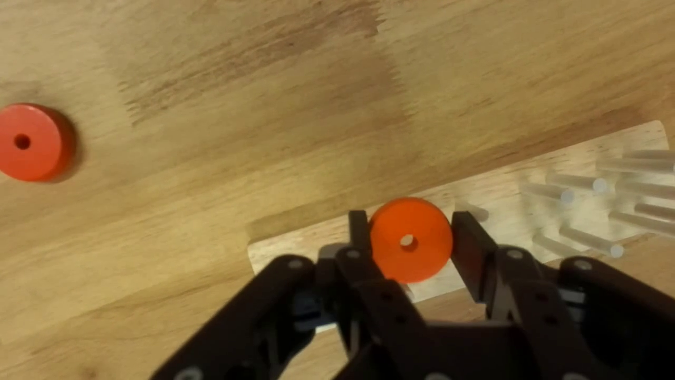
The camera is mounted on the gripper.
Please compute the straight-line distance between point x=63, y=145 and the wooden stand at x=511, y=218. Answer: The actual distance between point x=63, y=145 and the wooden stand at x=511, y=218 is close to 0.220 m.
Compare the depth of point x=351, y=266 and point x=19, y=237; which is closer to the camera? Answer: Of point x=351, y=266 and point x=19, y=237, the camera is closer to point x=351, y=266.
Distance of the wooden stand at x=511, y=218 from camera < 0.27 m? Yes or no? Answer: Yes.
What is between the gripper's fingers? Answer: An orange disc with a hole is between the gripper's fingers.
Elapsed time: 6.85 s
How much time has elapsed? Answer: 6.85 s
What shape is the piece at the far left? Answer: It is round, with a small hole in the middle.
How far does point x=63, y=145 lie from the point of view of this shot? Answer: Point x=63, y=145 has a depth from the camera of 0.184 m.
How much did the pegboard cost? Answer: I can't tell its price from the photo.
